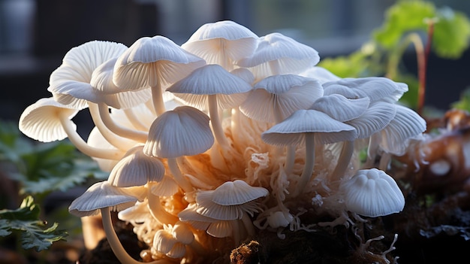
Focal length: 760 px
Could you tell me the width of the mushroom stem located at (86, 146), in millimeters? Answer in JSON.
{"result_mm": 5}
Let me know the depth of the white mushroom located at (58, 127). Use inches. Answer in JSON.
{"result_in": 16.9}
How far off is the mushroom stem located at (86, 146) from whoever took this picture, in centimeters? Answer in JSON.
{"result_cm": 41.3}
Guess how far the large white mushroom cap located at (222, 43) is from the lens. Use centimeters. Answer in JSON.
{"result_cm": 39.2}
